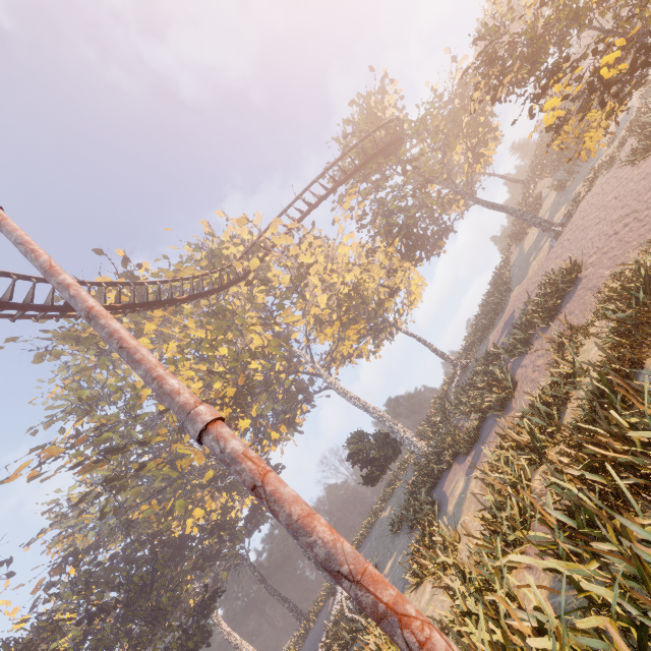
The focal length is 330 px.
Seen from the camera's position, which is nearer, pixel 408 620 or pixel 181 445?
pixel 408 620

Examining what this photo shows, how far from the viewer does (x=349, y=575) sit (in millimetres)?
1466

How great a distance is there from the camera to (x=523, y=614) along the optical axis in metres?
4.25

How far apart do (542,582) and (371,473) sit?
2281 cm

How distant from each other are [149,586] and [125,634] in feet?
12.3

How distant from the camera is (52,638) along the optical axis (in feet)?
68.9

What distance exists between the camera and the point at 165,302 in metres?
21.7

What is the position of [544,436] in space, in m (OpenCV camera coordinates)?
(6.06, 3.08, 8.99)

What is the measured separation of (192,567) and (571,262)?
43450mm

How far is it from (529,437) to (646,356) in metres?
3.74

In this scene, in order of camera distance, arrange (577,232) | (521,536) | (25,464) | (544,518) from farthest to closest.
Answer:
(25,464), (577,232), (521,536), (544,518)

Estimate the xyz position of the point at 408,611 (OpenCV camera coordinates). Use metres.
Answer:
(0.35, 1.22, 1.39)

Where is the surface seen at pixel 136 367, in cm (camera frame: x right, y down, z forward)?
(-129, 29, 223)

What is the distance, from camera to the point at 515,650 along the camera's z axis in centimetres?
446

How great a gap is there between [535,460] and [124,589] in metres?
30.3

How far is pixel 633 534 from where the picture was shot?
12.8ft

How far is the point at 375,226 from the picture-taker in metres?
32.9

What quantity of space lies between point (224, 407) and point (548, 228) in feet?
93.1

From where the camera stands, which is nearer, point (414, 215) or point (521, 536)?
point (521, 536)

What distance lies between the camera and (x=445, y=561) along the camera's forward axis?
11297mm

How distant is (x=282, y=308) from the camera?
2909 centimetres

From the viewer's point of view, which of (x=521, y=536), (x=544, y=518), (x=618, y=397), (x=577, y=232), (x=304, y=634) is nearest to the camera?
(x=544, y=518)

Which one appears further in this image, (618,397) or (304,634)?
(304,634)
